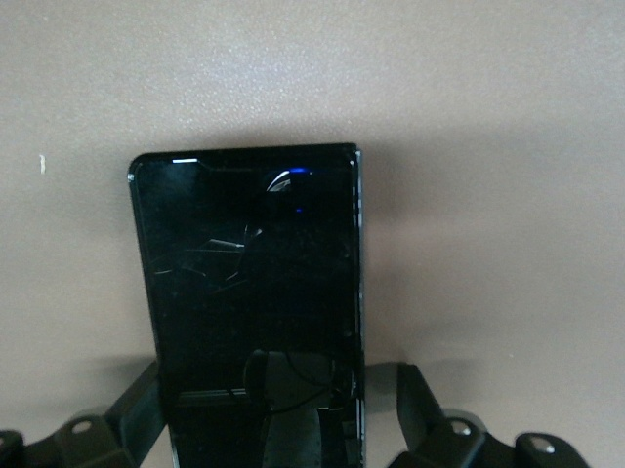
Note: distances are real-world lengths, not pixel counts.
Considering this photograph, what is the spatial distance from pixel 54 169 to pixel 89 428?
0.082 metres

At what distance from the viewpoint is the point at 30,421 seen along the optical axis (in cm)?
14.8

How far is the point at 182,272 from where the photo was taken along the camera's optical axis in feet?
0.405

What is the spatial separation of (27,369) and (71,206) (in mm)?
68

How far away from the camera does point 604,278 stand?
13.8 centimetres

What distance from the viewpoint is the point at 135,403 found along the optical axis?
0.119m

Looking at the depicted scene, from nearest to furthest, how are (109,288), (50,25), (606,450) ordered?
(50,25)
(109,288)
(606,450)

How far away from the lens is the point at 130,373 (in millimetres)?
143

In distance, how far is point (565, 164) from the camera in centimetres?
12.8

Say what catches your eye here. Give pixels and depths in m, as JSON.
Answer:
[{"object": "black phone", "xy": [248, 272], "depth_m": 0.124}]

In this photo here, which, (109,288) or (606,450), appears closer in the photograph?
(109,288)

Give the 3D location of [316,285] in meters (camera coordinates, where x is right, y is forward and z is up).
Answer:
(0.001, 0.125, -0.016)

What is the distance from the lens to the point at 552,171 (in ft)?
0.419

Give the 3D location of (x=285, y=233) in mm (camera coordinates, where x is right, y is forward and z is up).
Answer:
(-9, 121, 1)

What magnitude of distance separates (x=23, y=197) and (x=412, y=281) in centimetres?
13.7

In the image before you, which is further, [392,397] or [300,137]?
[392,397]

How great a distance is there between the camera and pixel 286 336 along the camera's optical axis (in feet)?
0.424

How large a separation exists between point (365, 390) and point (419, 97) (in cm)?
11.1
